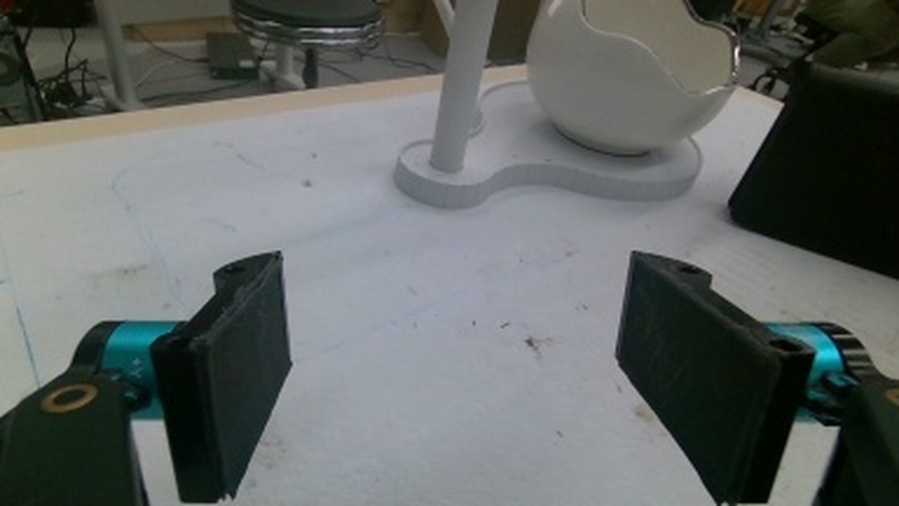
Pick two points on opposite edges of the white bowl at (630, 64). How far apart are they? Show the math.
Actual size ≈ 13.2 cm
Opposite edges: (530, 77), (736, 77)
Size in pixels = 736 - 530 = 206 px
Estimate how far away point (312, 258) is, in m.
0.243
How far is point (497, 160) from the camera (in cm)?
31.8
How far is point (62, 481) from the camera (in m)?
0.054
